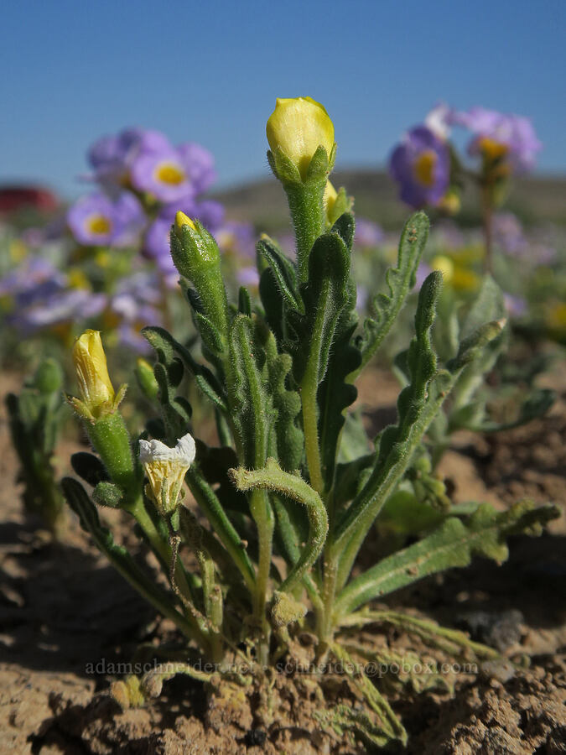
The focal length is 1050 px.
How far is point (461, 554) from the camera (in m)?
0.182
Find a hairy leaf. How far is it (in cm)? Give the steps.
Position in the image: (446, 550)
Opposite edges: (337, 601), (555, 507)
Size in the image = √((555 − 337)² + (601 − 507)²) = 237 px
Real size ≈ 4.1 cm
Distance from the camera = focal length × real size / size in the image = 1050 × 4.1 / 237 = 18.2 cm
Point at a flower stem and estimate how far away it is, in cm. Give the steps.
Position in the image: (263, 564)
Opposite edges: (262, 490), (263, 663)
Size in the image = √((263 − 262)² + (663 − 490)²) = 173 px
Real size ≈ 2.7 cm
Distance from the camera = focal length × real size / size in the image = 1050 × 2.7 / 173 = 16.4 cm
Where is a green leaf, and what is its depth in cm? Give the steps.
Position in the image: (397, 434)
Opposite edges: (342, 583), (440, 273)
Size in the image = √((440 − 342)² + (583 − 273)²) = 325 px
Real size ≈ 5.1 cm
Distance from the camera = focal length × real size / size in the image = 1050 × 5.1 / 325 = 16.5 cm
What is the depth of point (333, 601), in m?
0.173
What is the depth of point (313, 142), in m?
0.153
